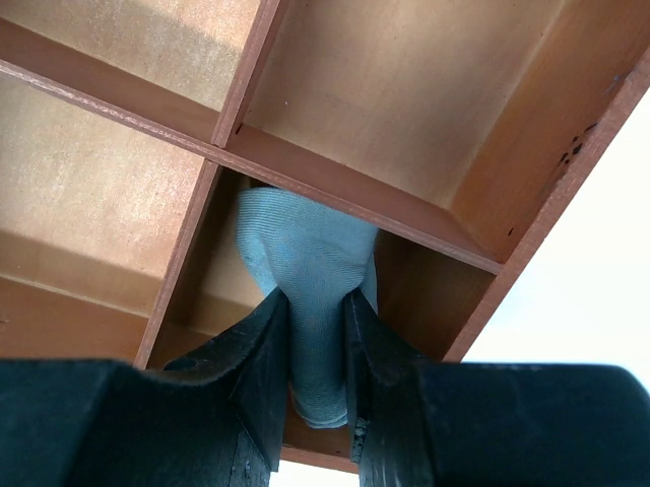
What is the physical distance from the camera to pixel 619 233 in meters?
0.17

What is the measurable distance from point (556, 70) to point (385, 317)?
0.333 feet

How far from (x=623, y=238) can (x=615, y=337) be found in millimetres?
56

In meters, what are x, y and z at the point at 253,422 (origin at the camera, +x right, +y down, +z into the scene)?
(-0.016, 0.035, 0.078)

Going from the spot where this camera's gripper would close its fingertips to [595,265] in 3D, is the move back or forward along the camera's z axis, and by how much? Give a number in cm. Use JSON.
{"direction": "forward", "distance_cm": 2.7}

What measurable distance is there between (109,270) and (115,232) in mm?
15

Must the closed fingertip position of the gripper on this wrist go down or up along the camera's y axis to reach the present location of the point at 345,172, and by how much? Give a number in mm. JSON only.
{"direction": "up", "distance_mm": 40}

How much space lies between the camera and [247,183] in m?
0.13

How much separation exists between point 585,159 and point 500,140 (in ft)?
0.12

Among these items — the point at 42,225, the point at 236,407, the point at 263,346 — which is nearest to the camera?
the point at 236,407

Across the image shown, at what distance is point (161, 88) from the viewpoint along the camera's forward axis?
0.12 meters

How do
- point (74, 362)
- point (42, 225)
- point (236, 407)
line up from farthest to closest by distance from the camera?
point (42, 225) → point (236, 407) → point (74, 362)

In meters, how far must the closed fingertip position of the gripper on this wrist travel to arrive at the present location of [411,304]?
0.04

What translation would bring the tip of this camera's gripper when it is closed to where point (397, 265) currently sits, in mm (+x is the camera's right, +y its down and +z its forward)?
(30, -9, 4)

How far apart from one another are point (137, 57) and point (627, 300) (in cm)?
22.5

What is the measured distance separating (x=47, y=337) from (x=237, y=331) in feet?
0.24

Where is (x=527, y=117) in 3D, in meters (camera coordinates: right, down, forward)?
(0.059, -0.038, 0.121)

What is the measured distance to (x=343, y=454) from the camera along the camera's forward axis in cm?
13.2

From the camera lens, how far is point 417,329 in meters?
0.14

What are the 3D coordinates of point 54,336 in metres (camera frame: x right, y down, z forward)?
(-0.088, 0.030, 0.125)

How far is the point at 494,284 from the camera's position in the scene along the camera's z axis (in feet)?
0.36

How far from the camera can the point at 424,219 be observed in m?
0.12

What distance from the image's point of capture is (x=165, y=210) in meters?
0.13

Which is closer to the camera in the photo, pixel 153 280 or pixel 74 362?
pixel 74 362

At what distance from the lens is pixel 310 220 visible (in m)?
0.12

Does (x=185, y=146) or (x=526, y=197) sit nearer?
(x=185, y=146)
